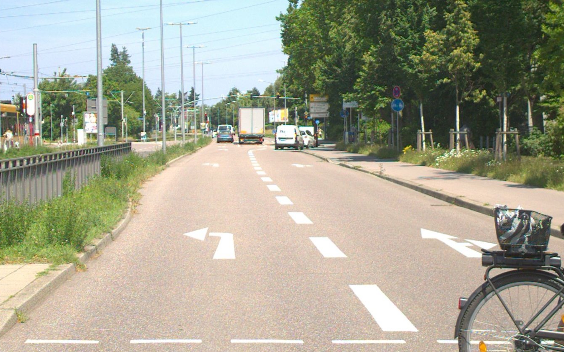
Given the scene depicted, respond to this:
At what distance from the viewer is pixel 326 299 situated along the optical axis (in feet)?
41.1

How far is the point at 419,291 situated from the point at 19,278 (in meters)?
3.66

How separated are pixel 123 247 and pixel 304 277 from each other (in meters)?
4.28

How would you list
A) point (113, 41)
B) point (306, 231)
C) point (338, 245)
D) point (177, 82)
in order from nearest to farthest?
1. point (338, 245)
2. point (306, 231)
3. point (113, 41)
4. point (177, 82)

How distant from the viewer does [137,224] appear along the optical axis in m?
21.5

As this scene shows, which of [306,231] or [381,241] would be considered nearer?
[381,241]

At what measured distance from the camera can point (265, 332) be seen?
34.5 ft

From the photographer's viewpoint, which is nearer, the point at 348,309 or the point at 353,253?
the point at 348,309

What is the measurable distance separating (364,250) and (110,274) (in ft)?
13.0

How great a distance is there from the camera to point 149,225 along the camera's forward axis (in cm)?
2177

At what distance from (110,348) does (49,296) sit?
236 centimetres

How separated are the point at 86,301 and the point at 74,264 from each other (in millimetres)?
2325

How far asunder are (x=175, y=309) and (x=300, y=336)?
1.77 meters

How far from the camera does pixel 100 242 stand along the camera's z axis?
1690 cm

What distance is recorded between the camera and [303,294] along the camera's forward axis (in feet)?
42.9

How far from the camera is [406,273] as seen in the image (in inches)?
586

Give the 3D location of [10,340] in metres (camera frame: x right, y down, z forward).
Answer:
(-1.88, 1.14, 9.97)

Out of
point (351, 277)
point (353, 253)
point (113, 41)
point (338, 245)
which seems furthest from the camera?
point (113, 41)

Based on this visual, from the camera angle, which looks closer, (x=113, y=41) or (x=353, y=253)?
(x=353, y=253)

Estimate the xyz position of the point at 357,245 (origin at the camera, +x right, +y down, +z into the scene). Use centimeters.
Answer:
(96, 88, 1838)

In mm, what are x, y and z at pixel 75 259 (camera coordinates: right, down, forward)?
(-2112, 855, 14696)

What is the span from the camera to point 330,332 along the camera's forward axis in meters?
10.6

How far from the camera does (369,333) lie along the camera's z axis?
10.5 metres
